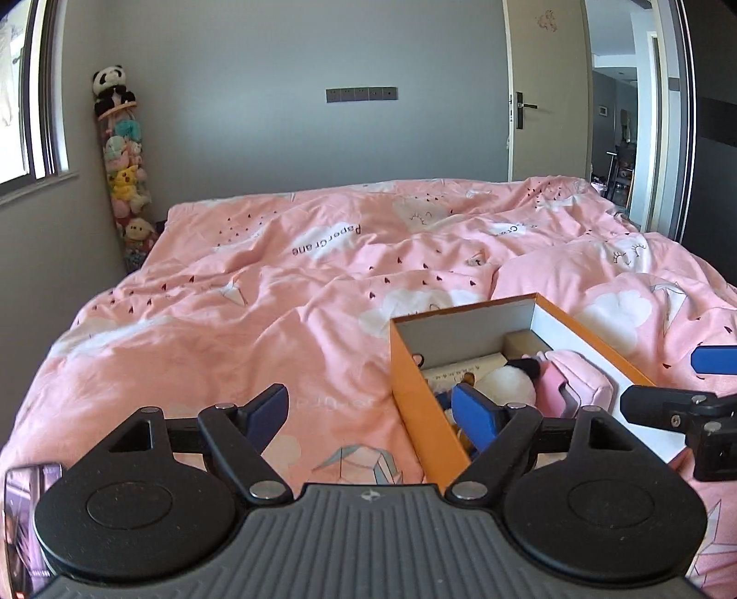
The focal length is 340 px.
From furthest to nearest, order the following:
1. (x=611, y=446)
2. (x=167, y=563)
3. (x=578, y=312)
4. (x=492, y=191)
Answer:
(x=492, y=191) > (x=578, y=312) > (x=611, y=446) > (x=167, y=563)

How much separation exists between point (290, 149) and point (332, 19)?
2.722ft

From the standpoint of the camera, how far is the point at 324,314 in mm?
518

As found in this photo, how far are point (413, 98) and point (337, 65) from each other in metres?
0.462

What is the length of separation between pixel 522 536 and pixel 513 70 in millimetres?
2169

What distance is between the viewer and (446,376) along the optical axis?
40.6 centimetres

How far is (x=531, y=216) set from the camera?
949mm

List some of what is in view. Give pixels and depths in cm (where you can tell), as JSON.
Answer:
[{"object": "phone", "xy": [28, 521]}, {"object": "box", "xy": [410, 383], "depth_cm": 32.2}]

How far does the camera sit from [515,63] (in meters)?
1.475

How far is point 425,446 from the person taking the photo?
0.303 metres

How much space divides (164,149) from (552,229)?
6.574 ft

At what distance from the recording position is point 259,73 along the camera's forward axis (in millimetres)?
1516

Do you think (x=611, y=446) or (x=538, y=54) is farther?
(x=538, y=54)

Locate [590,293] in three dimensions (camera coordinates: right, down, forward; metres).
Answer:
(0.333, -0.023, 0.445)

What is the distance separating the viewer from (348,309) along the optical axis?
0.526 m

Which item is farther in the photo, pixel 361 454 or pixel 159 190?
pixel 159 190

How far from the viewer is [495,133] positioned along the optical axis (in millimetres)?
1747

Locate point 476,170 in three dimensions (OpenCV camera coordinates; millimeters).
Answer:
(626, -818, 1859)
